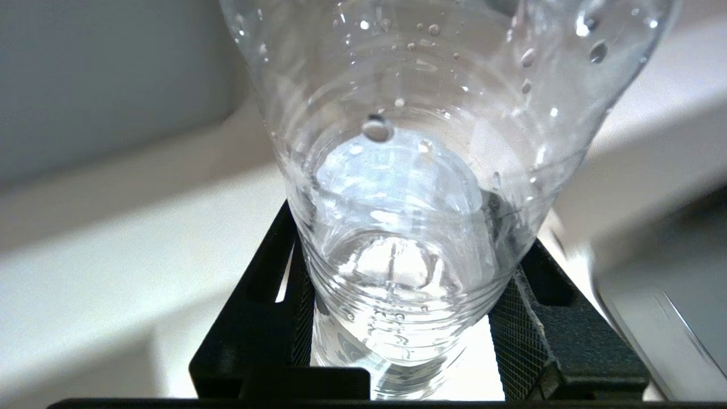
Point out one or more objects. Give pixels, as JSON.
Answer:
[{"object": "bottle", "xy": [408, 170]}]

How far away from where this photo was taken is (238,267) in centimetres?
24.5
